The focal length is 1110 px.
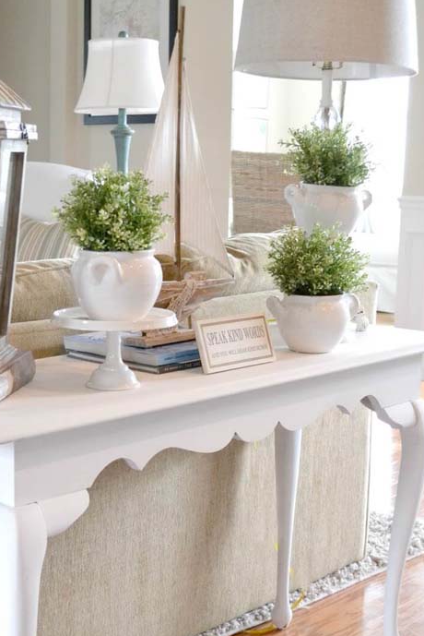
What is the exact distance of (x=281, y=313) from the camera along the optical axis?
2112 mm

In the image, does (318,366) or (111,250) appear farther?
(318,366)

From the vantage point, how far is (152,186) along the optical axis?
79.1 inches

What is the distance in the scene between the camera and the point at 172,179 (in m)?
2.02

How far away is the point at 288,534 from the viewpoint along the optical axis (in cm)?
259

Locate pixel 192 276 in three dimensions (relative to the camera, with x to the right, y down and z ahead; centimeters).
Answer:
(-4, -8, 203)

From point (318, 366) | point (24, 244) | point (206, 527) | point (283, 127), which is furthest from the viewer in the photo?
point (283, 127)

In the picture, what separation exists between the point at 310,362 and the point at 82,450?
1.80 ft

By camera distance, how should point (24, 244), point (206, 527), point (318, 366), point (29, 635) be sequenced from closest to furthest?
point (29, 635)
point (318, 366)
point (206, 527)
point (24, 244)

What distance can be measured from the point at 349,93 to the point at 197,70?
3.71m

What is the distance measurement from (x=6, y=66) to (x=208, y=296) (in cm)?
505

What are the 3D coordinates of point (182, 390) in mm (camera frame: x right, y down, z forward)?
(-48, 117, 1774)

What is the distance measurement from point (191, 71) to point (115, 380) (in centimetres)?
435

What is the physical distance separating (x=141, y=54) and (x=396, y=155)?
17.7 feet

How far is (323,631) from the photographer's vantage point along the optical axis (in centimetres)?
259

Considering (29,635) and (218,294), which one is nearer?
(29,635)

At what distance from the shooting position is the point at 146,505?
7.52 feet

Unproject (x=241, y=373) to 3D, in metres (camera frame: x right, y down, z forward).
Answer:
(0.05, 0.10, 1.93)

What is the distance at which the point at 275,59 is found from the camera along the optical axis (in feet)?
7.43

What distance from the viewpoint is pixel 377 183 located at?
902cm

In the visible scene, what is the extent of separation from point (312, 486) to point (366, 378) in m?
0.65

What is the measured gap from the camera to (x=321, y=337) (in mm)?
2099

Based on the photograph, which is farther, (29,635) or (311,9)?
(311,9)
